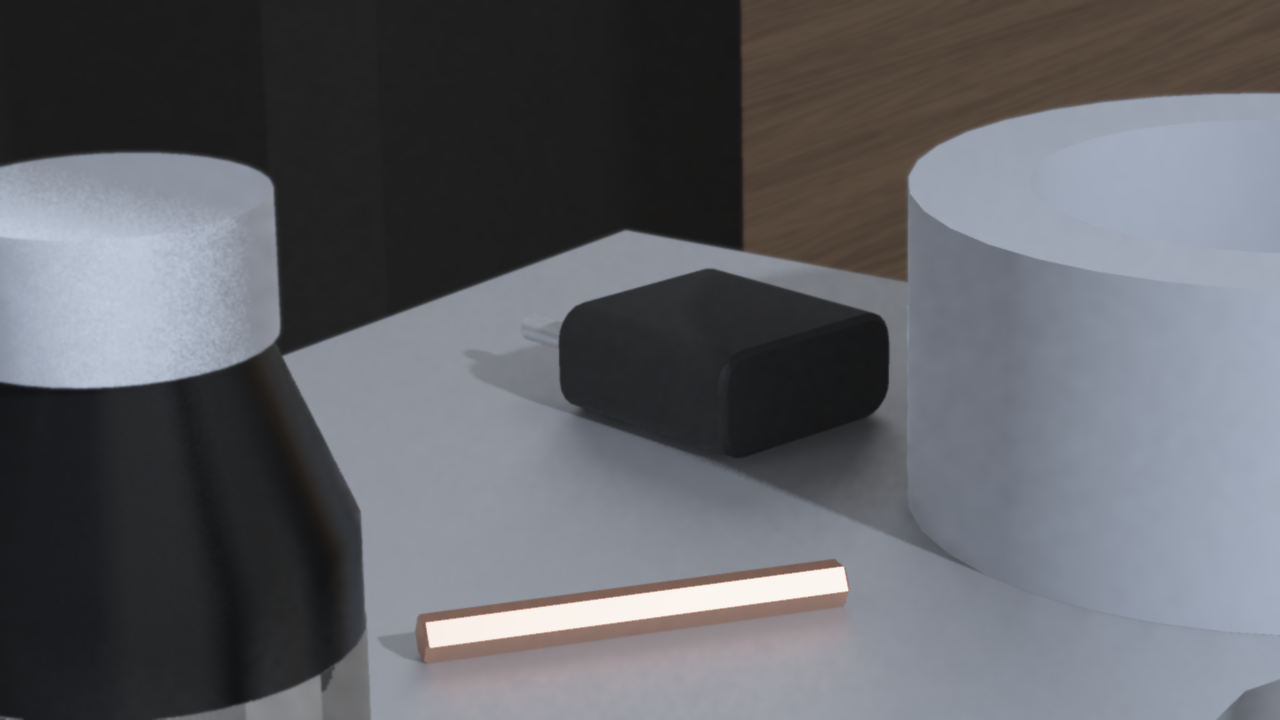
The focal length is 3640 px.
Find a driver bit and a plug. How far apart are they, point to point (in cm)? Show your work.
Driver bit: pixel (630, 610), depth ≈ 48.9 cm
Plug: pixel (720, 360), depth ≈ 55.4 cm
Gap in the image plane ≈ 3.6 cm
Depth gap = 55.4 - 48.9 = 6.5 cm
Distance = √(gap in the image plane² + depth gap²) = √(3.6² + 6.5²) = 7.4 cm
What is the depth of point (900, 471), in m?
0.553
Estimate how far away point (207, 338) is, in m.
0.313
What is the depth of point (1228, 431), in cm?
48.0
